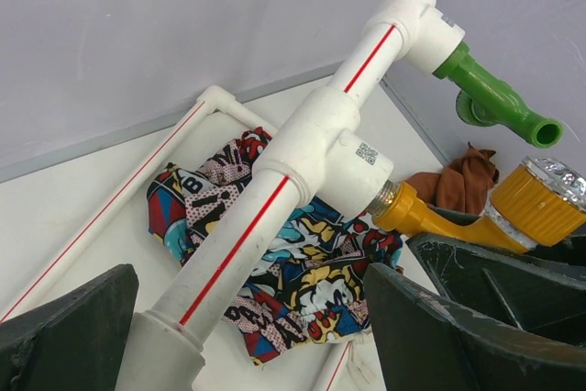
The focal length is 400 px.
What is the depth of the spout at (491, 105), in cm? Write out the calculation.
True size ≈ 9.2 cm
Edge pixels: (442, 64), (543, 148)
Size in pixels = √((543 - 442)² + (148 - 64)²) = 131 px
Depth = focal length × true size / size in pixels = 400 × 9.2 / 131 = 28.1 cm
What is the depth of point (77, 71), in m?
0.492
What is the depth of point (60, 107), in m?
0.528
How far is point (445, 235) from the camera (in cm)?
20.2
